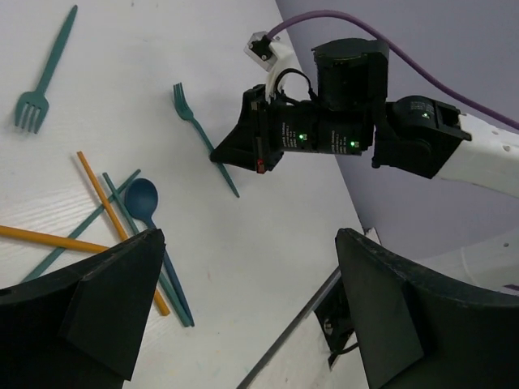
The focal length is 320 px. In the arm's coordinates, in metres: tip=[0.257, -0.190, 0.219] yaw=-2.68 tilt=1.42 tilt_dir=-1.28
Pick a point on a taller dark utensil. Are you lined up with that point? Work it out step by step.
Taller dark utensil: pixel (33, 104)
Spot straight below the gripper: (77, 289)
Offset right in the picture ≈ -0.078 m
Offset up in the picture ≈ 0.154 m
Picture right, in the arm's axes = (cos(yaw), sin(yaw)) = (cos(-2.68), sin(-2.68)) = (-0.895, -0.445)
Picture up, in the arm's axes = (-sin(yaw), cos(yaw)) = (0.445, -0.895)
Move = offset right · picture right + offset up · picture up = -0.078 · (-0.895, -0.445) + 0.154 · (0.445, -0.895) = (0.138, -0.103) m
New position = tip + move = (0.257, -0.190) + (0.138, -0.103) = (0.395, -0.293) m
Distance to move = √(0.138² + (-0.103)²) = 0.172 m
Lined up (within 0.02 m)? 0.172 ≥ 0.02, so no
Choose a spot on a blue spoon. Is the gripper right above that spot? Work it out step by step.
Blue spoon: pixel (141, 198)
Spot straight below the gripper: (77, 289)
Offset right in the picture ≈ 0.038 m
Offset up in the picture ≈ 0.101 m
Picture right, in the arm's axes = (cos(yaw), sin(yaw)) = (cos(-2.68), sin(-2.68)) = (-0.895, -0.445)
Picture up, in the arm's axes = (-sin(yaw), cos(yaw)) = (0.445, -0.895)
Move = offset right · picture right + offset up · picture up = 0.038 · (-0.895, -0.445) + 0.101 · (0.445, -0.895) = (0.011, -0.107) m
New position = tip + move = (0.257, -0.190) + (0.011, -0.107) = (0.268, -0.297) m
Distance to move = √(0.011² + (-0.107)²) = 0.108 m
Lined up (within 0.02 m)? 0.108 ≥ 0.02, so no
